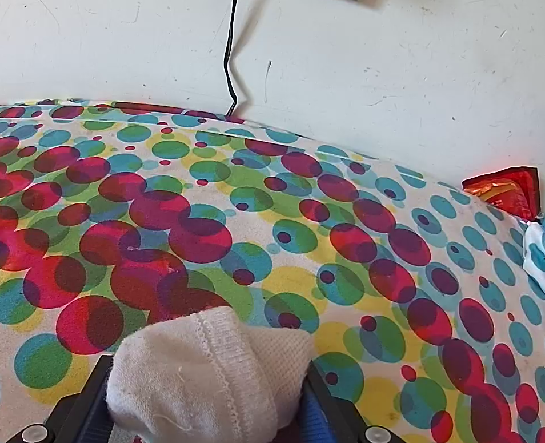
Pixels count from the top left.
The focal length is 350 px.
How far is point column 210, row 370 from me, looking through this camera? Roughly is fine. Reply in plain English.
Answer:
That's 8 cm.
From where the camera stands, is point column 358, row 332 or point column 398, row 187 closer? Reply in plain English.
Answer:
Point column 358, row 332 is the nearer one.
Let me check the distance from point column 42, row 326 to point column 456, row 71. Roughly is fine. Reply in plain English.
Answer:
Best guess: 29 cm.
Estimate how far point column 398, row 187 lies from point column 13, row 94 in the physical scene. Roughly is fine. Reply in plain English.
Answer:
Roughly 34 cm in a straight line.
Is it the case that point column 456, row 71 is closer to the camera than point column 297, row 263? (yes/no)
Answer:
No
